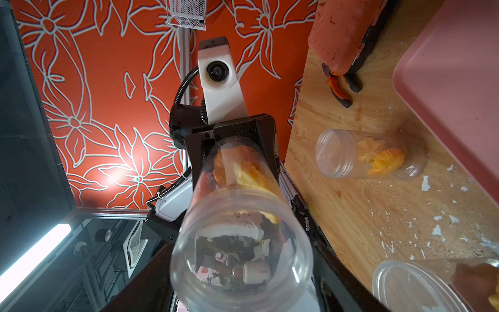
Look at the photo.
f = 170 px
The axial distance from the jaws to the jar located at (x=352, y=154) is 0.133 m.
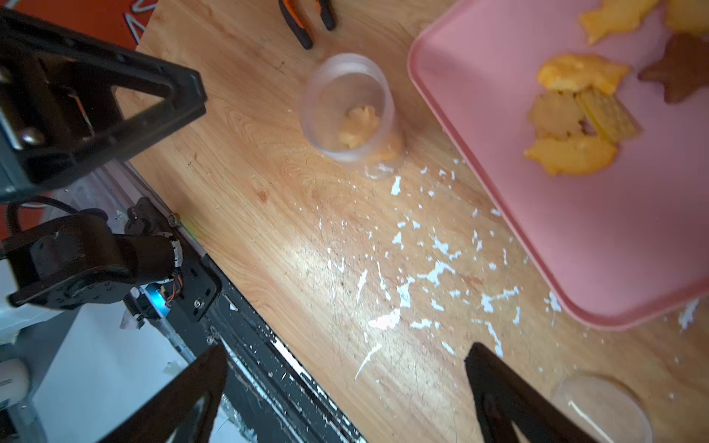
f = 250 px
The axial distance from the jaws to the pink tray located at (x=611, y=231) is 0.125 m.
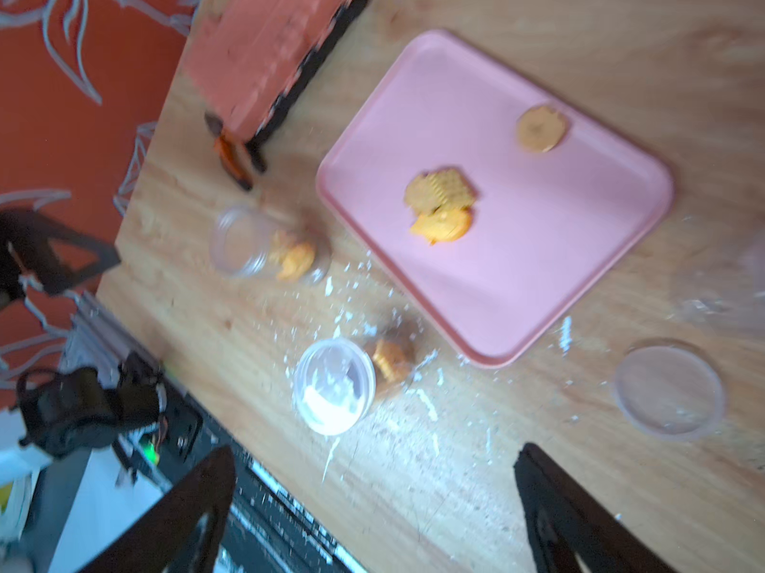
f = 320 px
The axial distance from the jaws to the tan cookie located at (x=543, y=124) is 0.268 m.
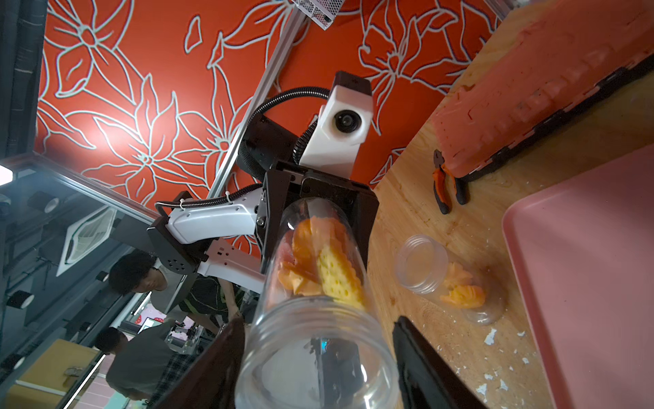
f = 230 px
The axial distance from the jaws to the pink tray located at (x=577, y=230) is 0.150 m.
